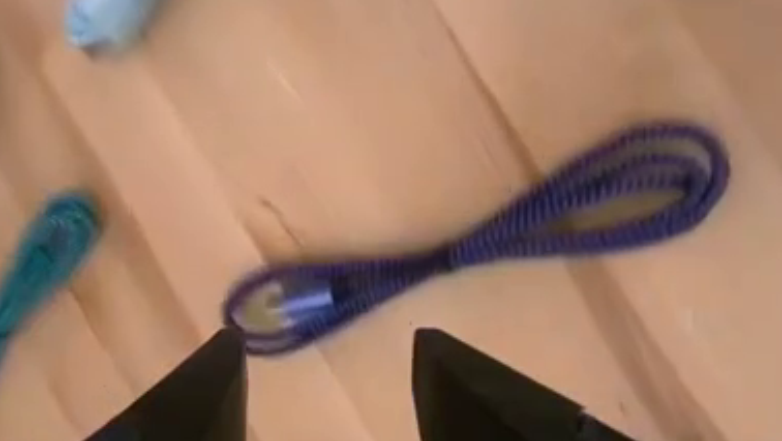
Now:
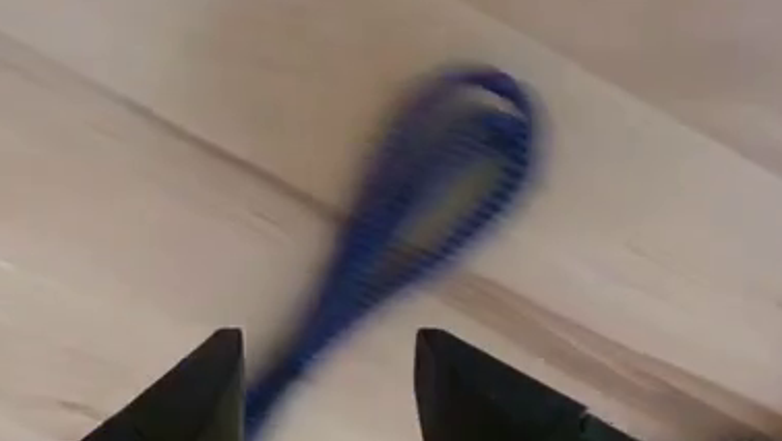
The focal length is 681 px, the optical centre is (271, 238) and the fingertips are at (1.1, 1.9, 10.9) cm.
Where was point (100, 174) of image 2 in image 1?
[394, 62]
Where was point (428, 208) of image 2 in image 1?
[603, 203]
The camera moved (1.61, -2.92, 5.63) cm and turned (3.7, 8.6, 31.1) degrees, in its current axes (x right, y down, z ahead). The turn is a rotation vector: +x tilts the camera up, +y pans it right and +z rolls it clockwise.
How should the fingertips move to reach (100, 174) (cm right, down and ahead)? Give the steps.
Same point in image 1: (394, 62)
Lens distortion: small
Without the rotation = (394, 62) rotated by (-3.7, -8.6, -31.1) degrees = (200, 97)
Parallax in x = 200 - 100 = 100 px
Pixels from centre = 200 - 271 = -71 px
Depth = (focal length * move right - pixels from centre * move ahead) / parallax = (681 * 1.61 - (-71) * 5.63) / 100 = (1096.41 - (-399.73)) / 100 = 1496.14 / 100 = 15.0 cm
Right of the camera = (x - centre x) * depth / focal length = (100 - 271) * 15.0 / 681 = -3.8 cm
Down from the camera = (y - centre y) * depth / focal length = (174 - 238) * 15.0 / 681 = -1.4 cm
Offset = (right, down, depth) - fingertips = (-3.8, -1.4, 15.0) - (1.1, 1.9, 10.9) = (-4.9, -3.3, 4.1) cm
Between the fingers? no
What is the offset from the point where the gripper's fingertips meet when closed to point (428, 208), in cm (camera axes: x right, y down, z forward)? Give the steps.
Same point in image 1: (603, 203)
Lens distortion: small
Without the rotation = (603, 203) rotated by (-3.7, -8.6, -31.1) degrees = (437, 116)
Parallax in y = 116 - 208 = -92 px
Pixels from centre = 116 - 238 = -122 px
Depth = (focal length * move down - pixels from centre * move ahead) / parallax = (681 * (-2.92) - (-122) * 5.63) / (-92) = (-1988.52 - (-686.86)) / (-92) = -1301.66 / (-92) = 14.1 cm
Right of the camera = (x - centre x) * depth / focal length = (428 - 271) * 14.1 / 681 = 3.3 cm
Down from the camera = (y - centre y) * depth / focal length = (208 - 238) * 14.1 / 681 = -0.6 cm
Offset = (right, down, depth) - fingertips = (3.3, -0.6, 14.1) - (1.1, 1.9, 10.9) = (2.2, -2.5, 3.2) cm
Between the fingers? no
